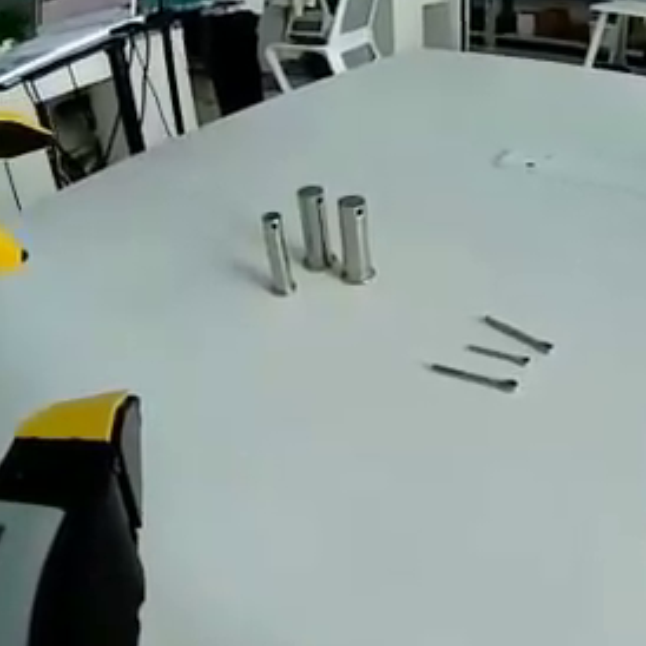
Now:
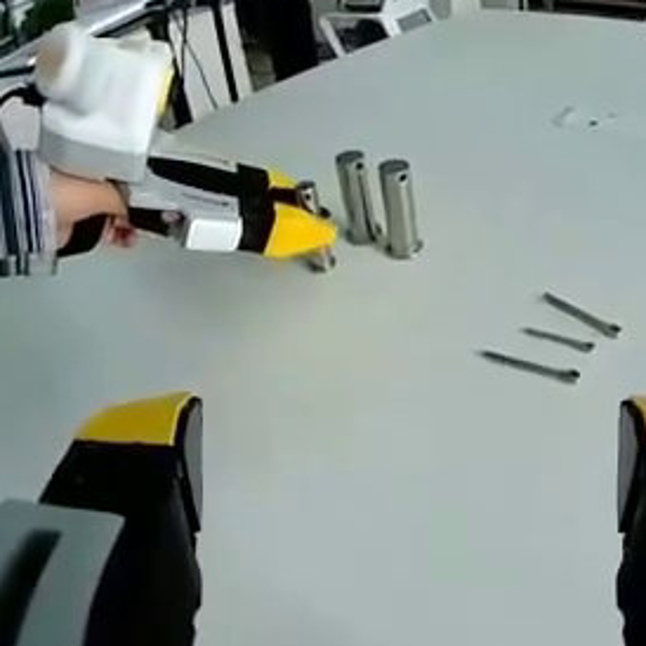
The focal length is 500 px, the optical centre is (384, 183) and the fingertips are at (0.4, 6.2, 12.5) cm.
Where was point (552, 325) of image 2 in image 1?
[492, 343]
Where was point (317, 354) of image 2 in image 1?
[280, 366]
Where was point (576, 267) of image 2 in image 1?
[513, 293]
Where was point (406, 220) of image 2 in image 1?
[361, 250]
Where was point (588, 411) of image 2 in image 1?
[528, 418]
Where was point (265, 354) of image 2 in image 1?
[230, 366]
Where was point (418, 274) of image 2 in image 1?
[371, 298]
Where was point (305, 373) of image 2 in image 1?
[269, 382]
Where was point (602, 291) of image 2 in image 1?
[536, 311]
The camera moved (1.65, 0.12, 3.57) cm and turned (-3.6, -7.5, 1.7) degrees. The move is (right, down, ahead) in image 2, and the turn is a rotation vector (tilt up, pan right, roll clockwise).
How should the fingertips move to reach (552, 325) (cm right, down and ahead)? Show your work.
In image 1: (492, 343)
Lens distortion: significant, but it mostly cancels in the depth
With the camera's turn undone = (492, 343) rotated by (3.6, 7.5, -1.7) degrees = (565, 310)
Parallax in y = 310 - 325 = -15 px
Pixels from centre = 310 - 183 = 127 px
Depth = (focal length * move down - pixels from centre * move ahead) / parallax = (500 * 0.12 - 127 * 3.57) / (-15) = (60 - 453.39) / (-15) = -393.39 / (-15) = 26.2 cm
Right of the camera ≈ 9.5 cm
Down from the camera ≈ 8.0 cm
From the fingertips = (right, down, depth) - fingertips = (9.5, 8.0, 26.2) - (0.4, 6.2, 12.5) = (9.1, 1.8, 13.7) cm
Between the fingers? no
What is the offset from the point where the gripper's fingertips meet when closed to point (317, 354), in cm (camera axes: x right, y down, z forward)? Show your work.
In image 1: (280, 366)
Lens distortion: too large to triangulate
Depth ≈ 26.3 cm
Right of the camera ≈ -3.7 cm
Down from the camera ≈ 9.4 cm
From the fingertips = (right, down, depth) - fingertips = (-3.7, 9.4, 26.3) - (0.4, 6.2, 12.5) = (-4.1, 3.2, 13.8) cm
Between the fingers? no
